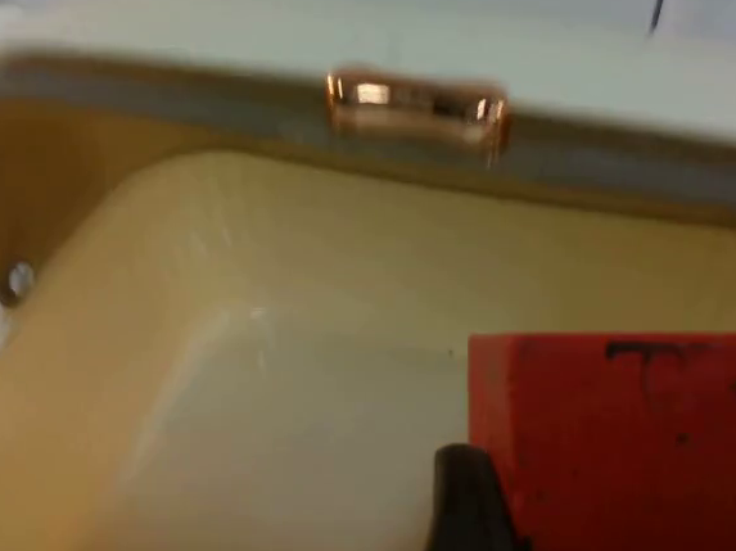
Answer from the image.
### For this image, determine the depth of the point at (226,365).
453 millimetres.

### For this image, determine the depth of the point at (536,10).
444 millimetres.

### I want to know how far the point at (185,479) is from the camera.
406 millimetres.

